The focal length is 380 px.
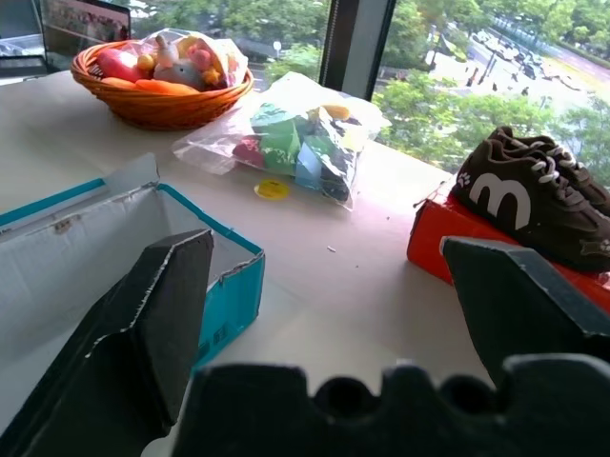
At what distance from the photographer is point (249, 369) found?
53 millimetres

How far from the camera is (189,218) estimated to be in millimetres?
291

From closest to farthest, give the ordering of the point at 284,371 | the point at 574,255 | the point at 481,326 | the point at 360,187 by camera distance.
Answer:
1. the point at 284,371
2. the point at 481,326
3. the point at 574,255
4. the point at 360,187

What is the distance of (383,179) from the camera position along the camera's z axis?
0.487 meters

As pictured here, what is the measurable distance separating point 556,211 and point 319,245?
0.683 feet

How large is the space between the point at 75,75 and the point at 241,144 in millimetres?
250

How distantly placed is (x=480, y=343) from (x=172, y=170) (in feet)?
1.420

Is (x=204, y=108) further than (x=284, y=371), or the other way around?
(x=204, y=108)

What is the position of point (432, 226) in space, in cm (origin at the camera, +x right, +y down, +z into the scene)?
(12.6, -0.1, 36.1)

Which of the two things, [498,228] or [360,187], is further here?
[360,187]

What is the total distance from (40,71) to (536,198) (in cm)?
100.4

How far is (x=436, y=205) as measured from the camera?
35.3 centimetres

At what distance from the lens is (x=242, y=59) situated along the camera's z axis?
578mm

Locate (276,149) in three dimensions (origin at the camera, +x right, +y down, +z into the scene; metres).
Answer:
(-0.028, -0.094, 0.456)

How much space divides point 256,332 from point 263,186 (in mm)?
204

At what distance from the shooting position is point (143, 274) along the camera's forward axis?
69 mm

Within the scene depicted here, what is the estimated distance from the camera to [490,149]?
12.95 inches

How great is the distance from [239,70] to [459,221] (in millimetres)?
393

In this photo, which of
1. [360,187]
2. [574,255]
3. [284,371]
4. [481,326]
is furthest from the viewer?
[360,187]

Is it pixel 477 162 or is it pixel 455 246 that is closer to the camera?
pixel 455 246

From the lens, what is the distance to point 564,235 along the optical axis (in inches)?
12.06

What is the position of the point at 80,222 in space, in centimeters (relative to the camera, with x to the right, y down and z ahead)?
(-15.2, -0.3, 25.8)

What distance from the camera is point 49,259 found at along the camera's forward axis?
0.251 m
